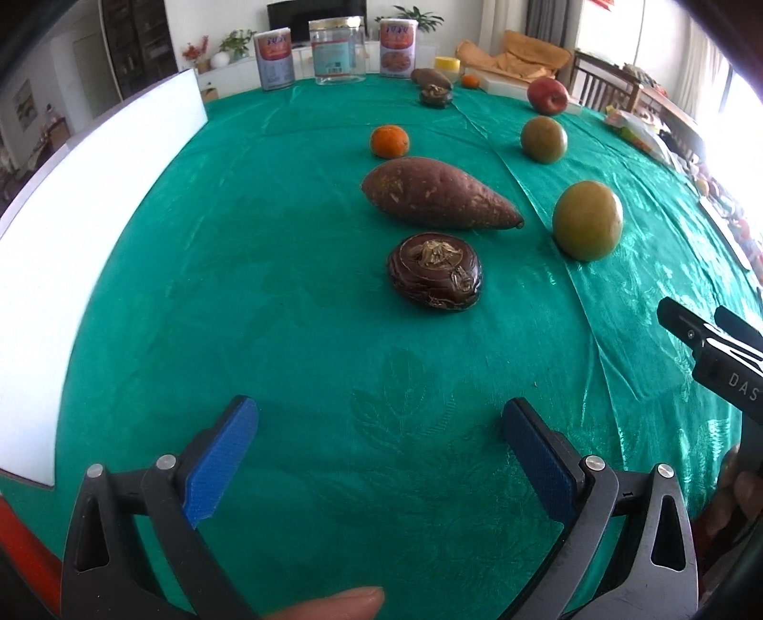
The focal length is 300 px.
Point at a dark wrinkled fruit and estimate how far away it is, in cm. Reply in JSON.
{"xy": [437, 271], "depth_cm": 12.3}
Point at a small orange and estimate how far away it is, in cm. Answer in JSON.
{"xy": [390, 141], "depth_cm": 20.1}
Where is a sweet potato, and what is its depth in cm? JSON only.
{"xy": [437, 200], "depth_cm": 14.2}
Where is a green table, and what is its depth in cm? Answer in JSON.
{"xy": [239, 286], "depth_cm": 14.7}
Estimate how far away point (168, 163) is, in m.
0.243
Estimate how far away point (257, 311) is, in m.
0.138
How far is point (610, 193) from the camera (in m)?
0.125
